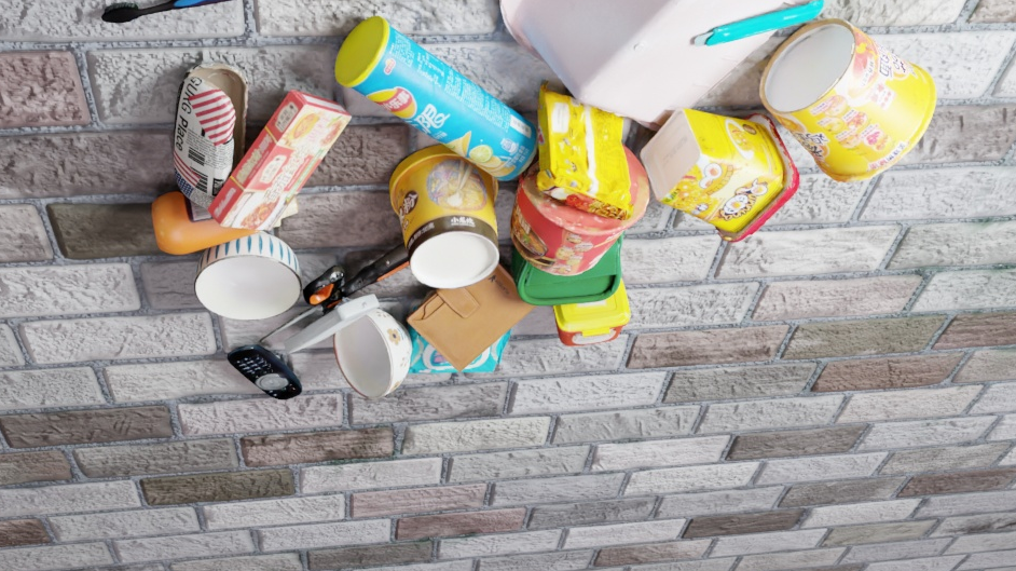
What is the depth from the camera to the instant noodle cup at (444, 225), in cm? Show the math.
Edges: (440, 144), (440, 288)
True span across the line of sight ~ 15.3 cm
Span in the image = 288 - 144 = 144 px
Focal length ~ 990 px
Distance = focal length * true span / span in the image = 990 * 15.3 / 144 = 105.2 cm
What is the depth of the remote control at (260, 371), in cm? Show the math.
Edges: (238, 347), (297, 395)
True span across the line of sight ~ 9.9 cm
Span in the image = sqrt((297 - 238)**2 + (395 - 347)**2) = 76 px
Distance = focal length * true span / span in the image = 990 * 9.9 / 76 = 129.0 cm
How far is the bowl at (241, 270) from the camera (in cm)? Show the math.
Edges: (194, 284), (302, 284)
True span across the line of sight ~ 12.1 cm
Span in the image = 302 - 194 = 108 px
Distance = focal length * true span / span in the image = 990 * 12.1 / 108 = 110.9 cm
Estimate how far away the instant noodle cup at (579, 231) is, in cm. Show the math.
Edges: (512, 212), (645, 212)
True span across the line of sight ~ 14.1 cm
Span in the image = 645 - 512 = 133 px
Distance = focal length * true span / span in the image = 990 * 14.1 / 133 = 105.0 cm
